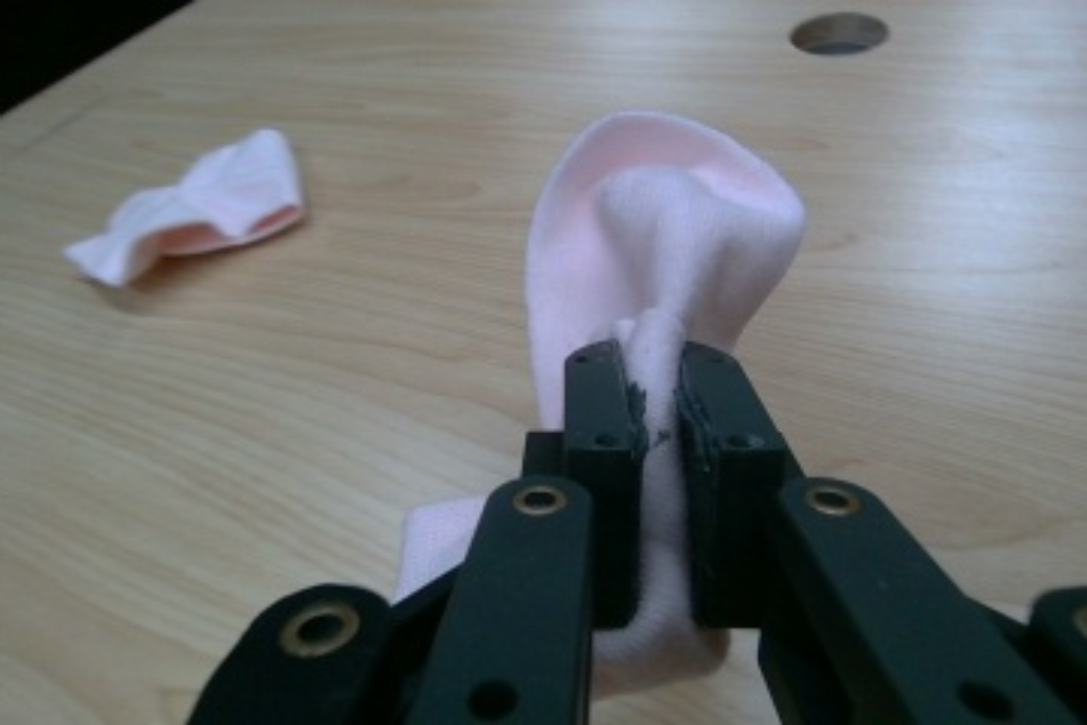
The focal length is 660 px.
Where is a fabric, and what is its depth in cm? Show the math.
Location: (234, 203)
Edges: (78, 264), (294, 170)
Apparent span = sqrt((294 - 78)^2 + (264 - 170)^2) = 236 px
True span ≈ 10.7 cm
Depth = focal length * true span / apparent span = 660 * 10.7 / 236 = 29.9 cm
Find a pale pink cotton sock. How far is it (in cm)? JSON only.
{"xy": [668, 219], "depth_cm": 12.5}
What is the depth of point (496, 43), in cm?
40.2
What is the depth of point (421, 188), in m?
0.313
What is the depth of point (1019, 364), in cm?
19.3
